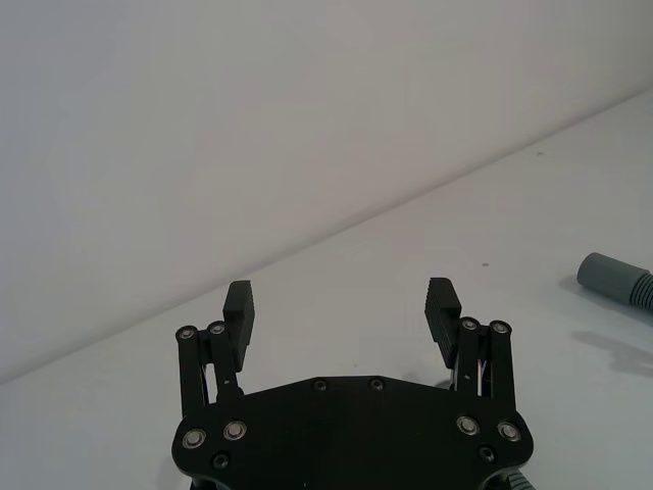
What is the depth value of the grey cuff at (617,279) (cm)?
around 29.2 cm
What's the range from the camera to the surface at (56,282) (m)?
around 0.321 m
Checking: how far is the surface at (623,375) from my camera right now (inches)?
around 9.8 in
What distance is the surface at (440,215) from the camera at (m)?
around 0.440 m
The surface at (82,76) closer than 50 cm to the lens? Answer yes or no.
yes
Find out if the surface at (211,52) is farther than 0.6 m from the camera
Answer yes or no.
no
